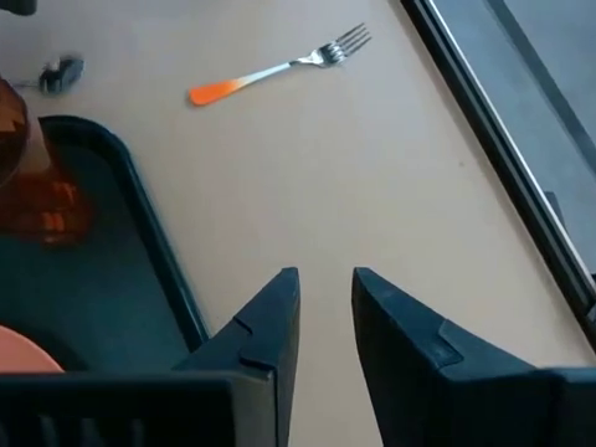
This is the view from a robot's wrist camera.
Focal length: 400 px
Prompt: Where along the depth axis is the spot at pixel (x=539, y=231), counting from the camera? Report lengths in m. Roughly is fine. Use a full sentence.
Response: From the lens, the spot at pixel (x=539, y=231) is about 0.42 metres away.

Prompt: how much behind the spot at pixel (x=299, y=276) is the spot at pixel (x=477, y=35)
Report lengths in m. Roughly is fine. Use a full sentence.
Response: The spot at pixel (x=477, y=35) sits deeper in the scene than the spot at pixel (x=299, y=276), by 1.28 metres.

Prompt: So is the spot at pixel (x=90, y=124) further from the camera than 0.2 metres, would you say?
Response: Yep.

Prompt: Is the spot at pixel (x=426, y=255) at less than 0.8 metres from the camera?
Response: Yep.

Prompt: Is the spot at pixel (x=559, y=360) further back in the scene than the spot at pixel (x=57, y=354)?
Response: Yep.

